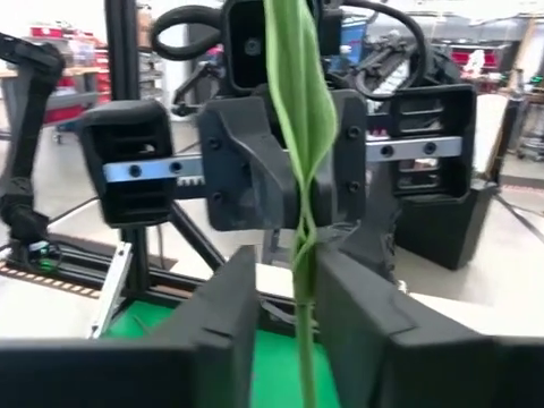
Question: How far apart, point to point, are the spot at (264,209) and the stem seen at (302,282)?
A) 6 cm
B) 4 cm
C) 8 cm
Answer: B

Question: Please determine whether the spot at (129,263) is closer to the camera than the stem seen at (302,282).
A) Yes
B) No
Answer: B

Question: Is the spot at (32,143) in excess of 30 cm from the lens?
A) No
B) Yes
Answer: B

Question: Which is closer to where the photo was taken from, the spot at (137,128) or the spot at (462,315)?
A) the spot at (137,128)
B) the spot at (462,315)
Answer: A

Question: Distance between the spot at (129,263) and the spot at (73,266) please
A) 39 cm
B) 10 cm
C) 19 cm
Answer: C

